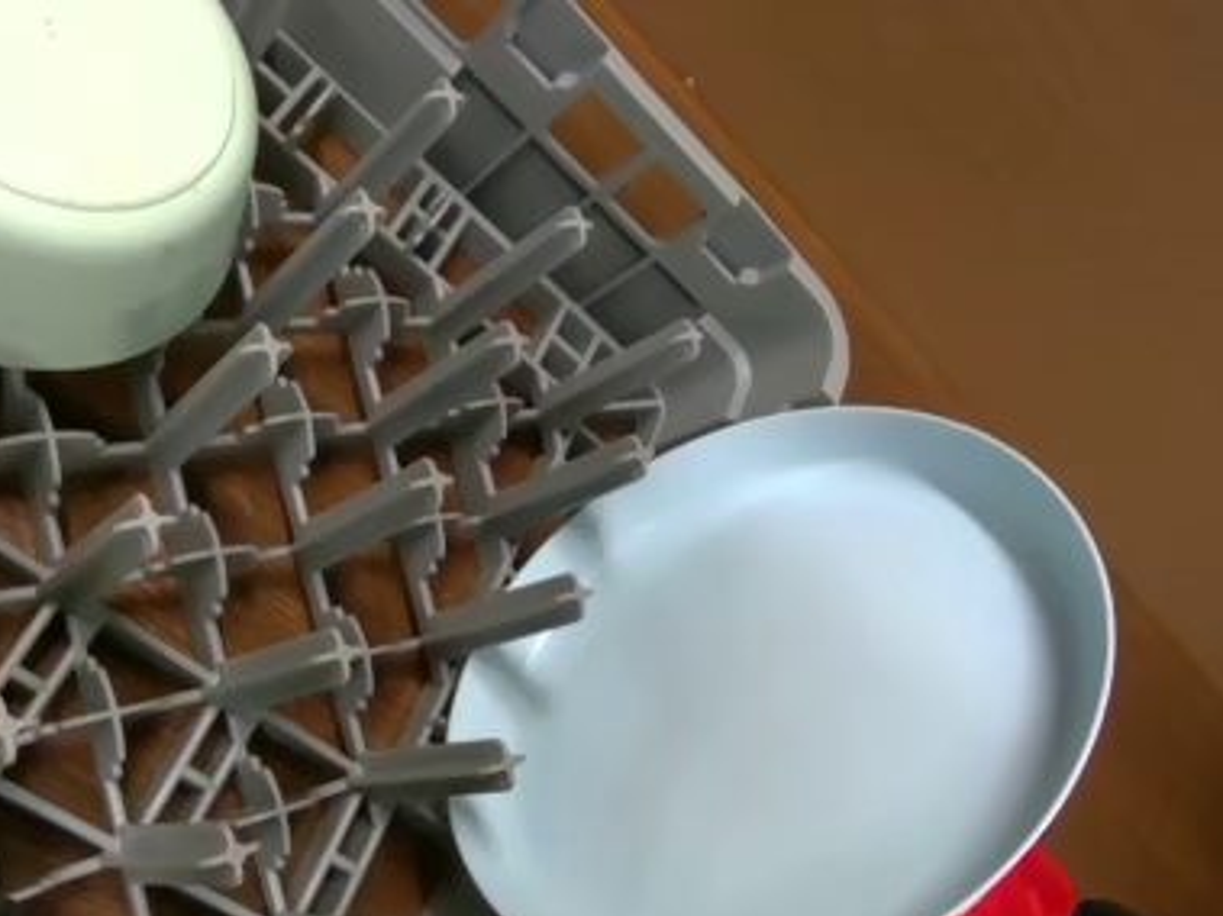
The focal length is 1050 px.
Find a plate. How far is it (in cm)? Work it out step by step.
Location: (798, 727)
Edges: (489, 896), (1075, 513)
Size in pixels = sqrt((1075 - 489)^2 + (896 - 513)^2) = 700 px
True size: about 18.2 cm
Distance from the camera = focal length * true size / size in pixels = 1050 * 18.2 / 700 = 27.3 cm
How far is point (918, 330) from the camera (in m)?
0.593
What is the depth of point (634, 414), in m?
0.411
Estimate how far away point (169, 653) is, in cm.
30.2
